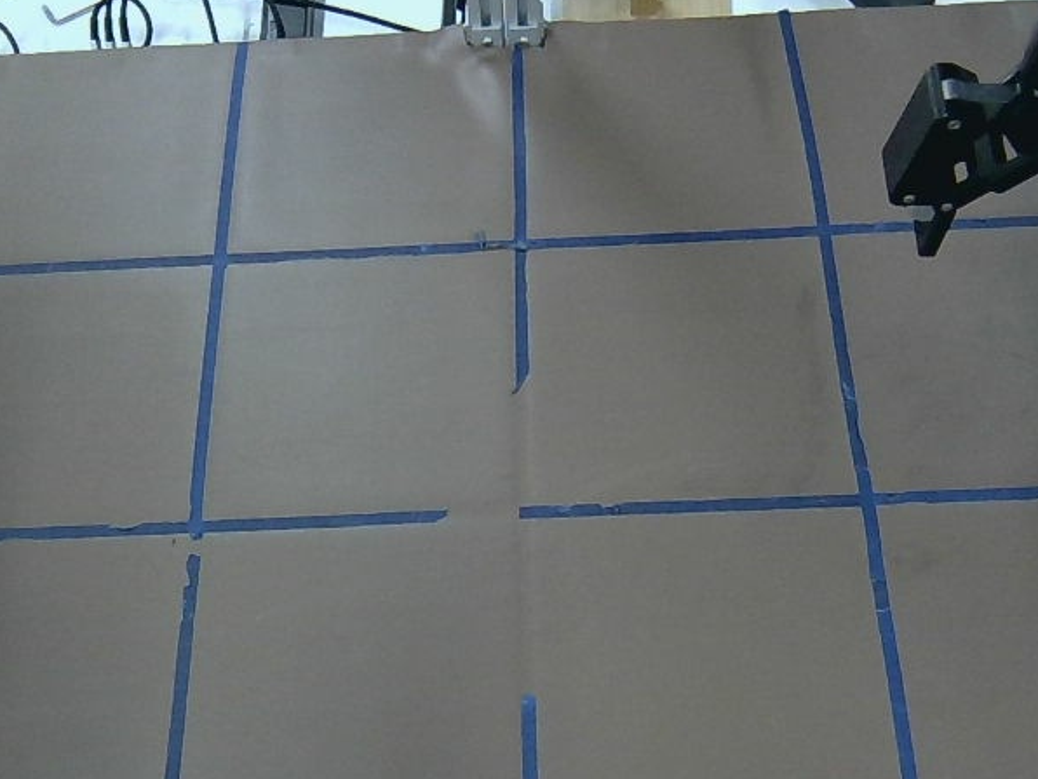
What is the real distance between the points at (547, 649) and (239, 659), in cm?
21.6
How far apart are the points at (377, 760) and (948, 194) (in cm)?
49.7
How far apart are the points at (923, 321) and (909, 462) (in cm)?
12.7
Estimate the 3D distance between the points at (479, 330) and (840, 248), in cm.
29.2
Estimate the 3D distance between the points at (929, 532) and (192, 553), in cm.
52.9
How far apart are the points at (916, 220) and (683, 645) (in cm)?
36.3
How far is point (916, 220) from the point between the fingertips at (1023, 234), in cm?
6.0
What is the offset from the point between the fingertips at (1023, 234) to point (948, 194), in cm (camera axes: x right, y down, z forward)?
-5.3, -0.6, -4.8
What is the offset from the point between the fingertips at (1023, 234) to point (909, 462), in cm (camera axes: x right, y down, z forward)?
5.2, 9.0, 31.0
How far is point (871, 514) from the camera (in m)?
0.869
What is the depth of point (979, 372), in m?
0.909
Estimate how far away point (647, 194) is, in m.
0.995
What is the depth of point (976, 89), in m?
0.483
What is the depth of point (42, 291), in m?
0.990
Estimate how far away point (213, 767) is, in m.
0.820
